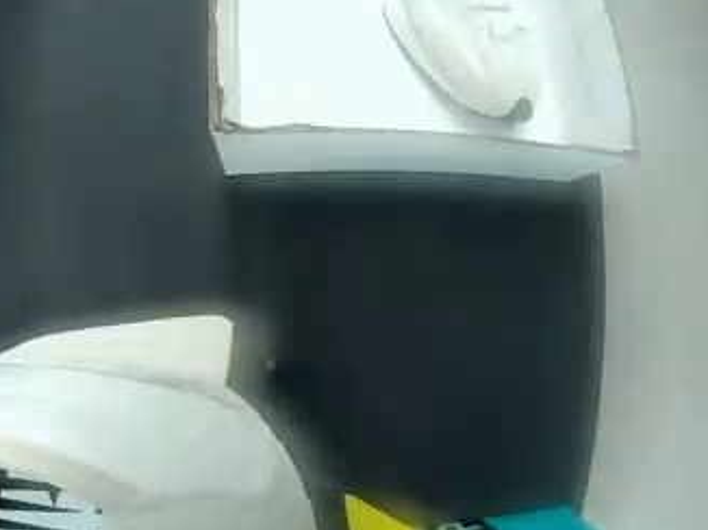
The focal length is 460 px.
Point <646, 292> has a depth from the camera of 14 inches.
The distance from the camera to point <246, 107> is 13 inches.
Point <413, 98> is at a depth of 14 inches.
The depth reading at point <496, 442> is 14 inches.
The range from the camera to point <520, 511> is 14 inches.
